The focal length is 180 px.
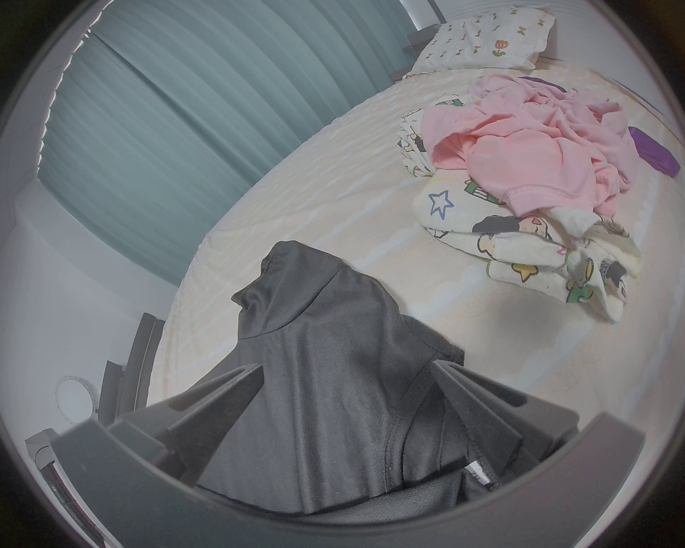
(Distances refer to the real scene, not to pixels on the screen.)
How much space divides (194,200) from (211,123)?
659 mm

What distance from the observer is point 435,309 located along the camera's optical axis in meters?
0.129

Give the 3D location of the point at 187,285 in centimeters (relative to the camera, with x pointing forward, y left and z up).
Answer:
(71.2, 72.8, -5.3)

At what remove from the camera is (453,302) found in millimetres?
124

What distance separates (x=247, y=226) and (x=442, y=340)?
22.67 inches

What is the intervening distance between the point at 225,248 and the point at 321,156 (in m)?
0.431

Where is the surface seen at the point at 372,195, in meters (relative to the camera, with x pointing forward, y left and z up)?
(0.243, -0.042, 0.109)

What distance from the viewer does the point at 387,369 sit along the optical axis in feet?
0.383

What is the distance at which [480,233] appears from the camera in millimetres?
114

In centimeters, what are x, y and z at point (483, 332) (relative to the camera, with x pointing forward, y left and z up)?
(10.2, -9.5, -3.9)

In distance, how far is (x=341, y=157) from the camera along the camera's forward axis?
1.286ft

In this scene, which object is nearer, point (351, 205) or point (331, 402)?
point (331, 402)

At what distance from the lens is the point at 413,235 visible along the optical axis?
0.173 metres

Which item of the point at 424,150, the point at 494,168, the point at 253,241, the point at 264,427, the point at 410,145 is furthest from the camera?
the point at 253,241

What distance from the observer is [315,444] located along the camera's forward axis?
0.384ft

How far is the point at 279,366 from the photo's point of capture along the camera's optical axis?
17.7cm

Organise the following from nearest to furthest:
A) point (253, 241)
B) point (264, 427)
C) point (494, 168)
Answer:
point (494, 168)
point (264, 427)
point (253, 241)

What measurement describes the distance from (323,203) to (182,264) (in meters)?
2.251

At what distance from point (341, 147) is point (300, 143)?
3.096ft

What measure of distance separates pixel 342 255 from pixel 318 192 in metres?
0.199

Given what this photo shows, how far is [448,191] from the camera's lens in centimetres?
13.4

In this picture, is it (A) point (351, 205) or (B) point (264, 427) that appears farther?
(A) point (351, 205)

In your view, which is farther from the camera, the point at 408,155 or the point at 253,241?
the point at 253,241
